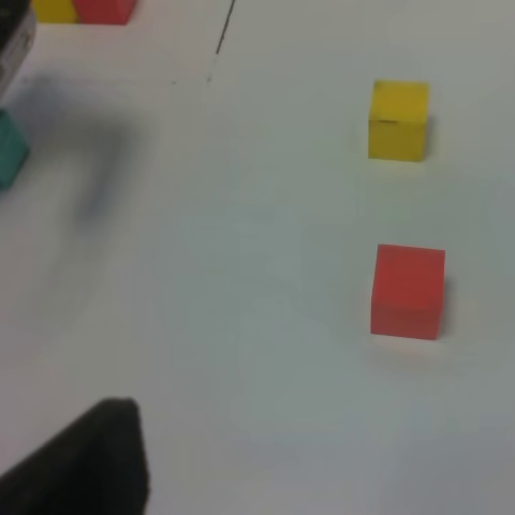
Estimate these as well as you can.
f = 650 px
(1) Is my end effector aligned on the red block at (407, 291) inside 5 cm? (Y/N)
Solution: N
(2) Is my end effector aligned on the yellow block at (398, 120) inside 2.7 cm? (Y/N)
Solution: N
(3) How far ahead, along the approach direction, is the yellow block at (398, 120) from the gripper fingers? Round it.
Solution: Around 35 cm to go.
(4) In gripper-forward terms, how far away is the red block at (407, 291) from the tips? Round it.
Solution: Approximately 23 cm.
